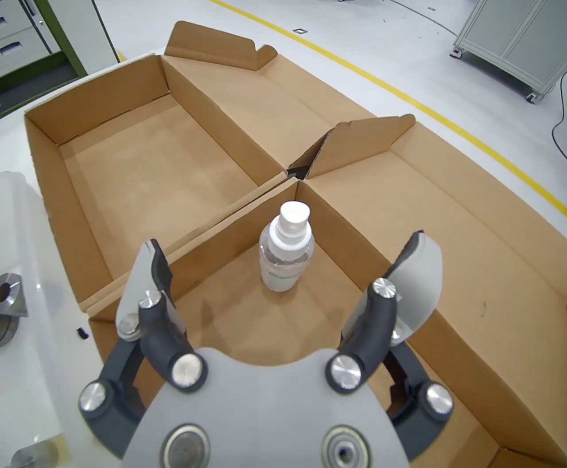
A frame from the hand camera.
the point at (354,296) z distance from camera (centimeters) = 22.5
closer to viewer the point at (139,243) vs the point at (92,329) = point at (92,329)
line length the point at (139,243) to the point at (133,230) (centimeters) = 2.1
the point at (292,138) distance from viewpoint (centimeters) = 25.9
